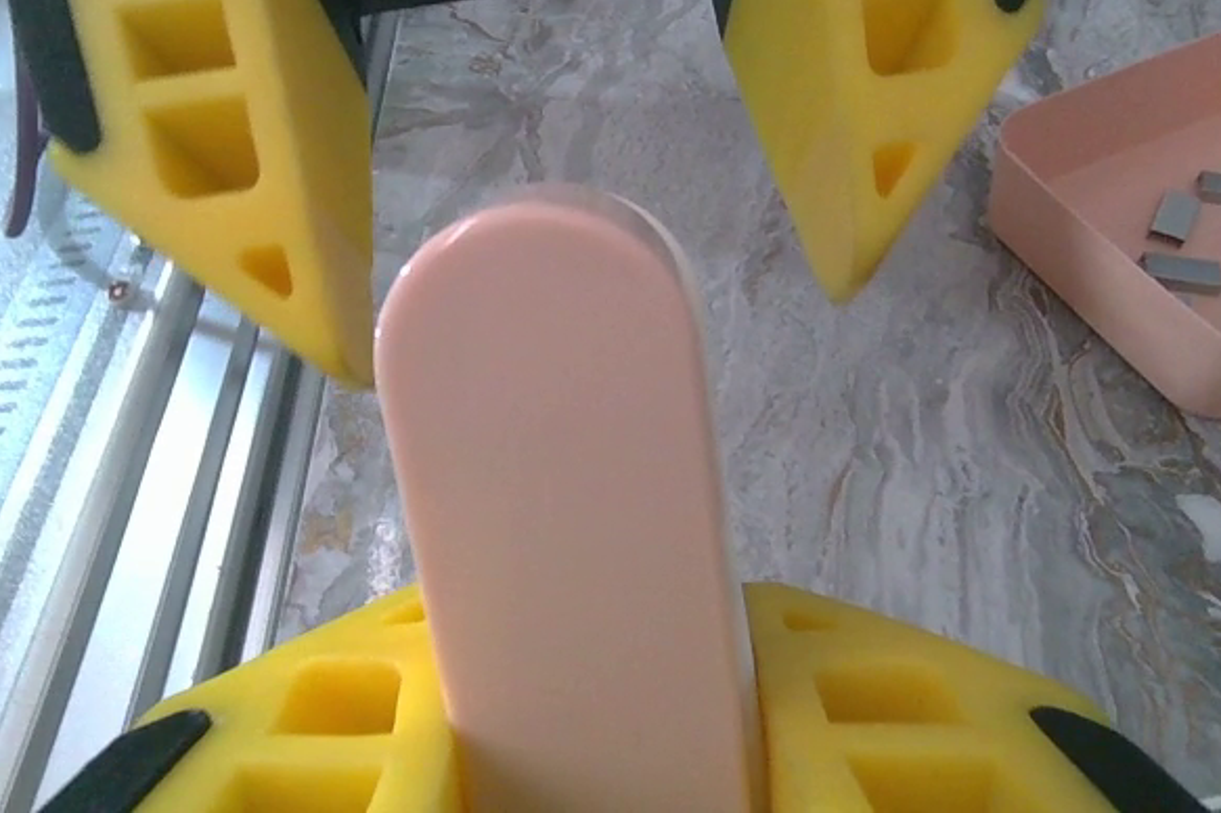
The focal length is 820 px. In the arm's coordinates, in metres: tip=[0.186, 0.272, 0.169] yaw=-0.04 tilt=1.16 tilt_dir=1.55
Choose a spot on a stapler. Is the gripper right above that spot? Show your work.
Stapler: pixel (556, 501)
Going straight down, the gripper lands at: (619, 620)
Gap right in the picture: about -0.002 m
Gap up in the picture: about -0.008 m, ignoring height (the point only appears above the landing spot because of the viewpoint)
Picture right, in the arm's axes = (cos(yaw), sin(yaw)) = (cos(-0.04), sin(-0.04)) = (0.999, -0.040)
Picture up, in the arm's axes = (-sin(yaw), cos(yaw)) = (0.040, 0.999)
Move = gap right * picture right + gap up * picture up = -0.002 * (0.999, -0.040) + (-0.008) * (0.040, 0.999) = (-0.002, -0.008) m
Goal = tip + move = (0.186, 0.272) + (-0.002, -0.008) = (0.184, 0.264) m
Length of the move = sqrt((-0.002)^2 + (-0.008)^2) = 0.008 m
Lined up (within 0.02 m)? 0.008 < 0.02, so yes
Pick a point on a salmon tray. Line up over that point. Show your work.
Salmon tray: pixel (1111, 256)
Going straight down, the gripper lands at: (619, 620)
Gap right in the picture: about 0.158 m
Gap up in the picture: about 0.150 m
Picture right, in the arm's axes = (cos(yaw), sin(yaw)) = (cos(-0.04), sin(-0.04)) = (0.999, -0.040)
Picture up, in the arm's axes = (-sin(yaw), cos(yaw)) = (0.040, 0.999)
Move = gap right * picture right + gap up * picture up = 0.158 * (0.999, -0.040) + 0.150 * (0.040, 0.999) = (0.164, 0.144) m
Goal = tip + move = (0.186, 0.272) + (0.164, 0.144) = (0.350, 0.416) m
Length of the move = sqrt(0.164^2 + 0.144^2) = 0.218 m
Lined up to begin with (within 0.02 m)? 0.218 >= 0.02, so no
